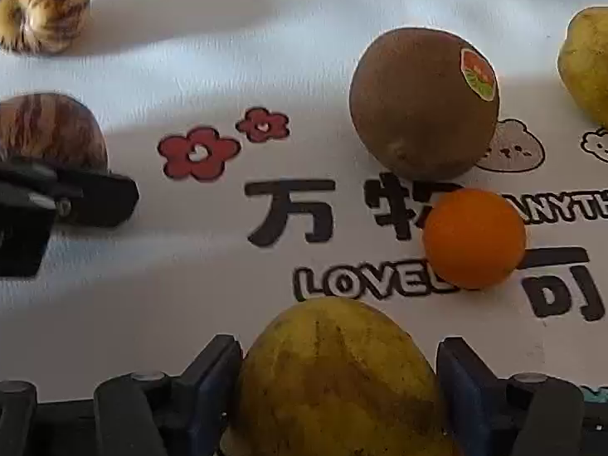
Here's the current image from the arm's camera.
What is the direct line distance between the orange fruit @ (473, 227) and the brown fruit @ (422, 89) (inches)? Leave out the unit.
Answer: 2.0
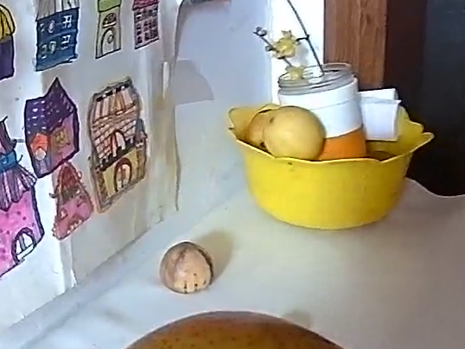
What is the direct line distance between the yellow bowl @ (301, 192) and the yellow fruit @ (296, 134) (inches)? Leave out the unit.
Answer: 2.6
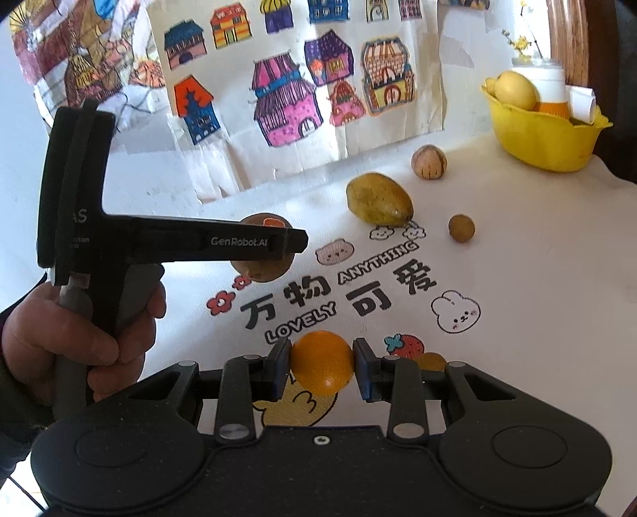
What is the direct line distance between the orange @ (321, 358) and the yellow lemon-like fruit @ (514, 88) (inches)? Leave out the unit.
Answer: 14.8
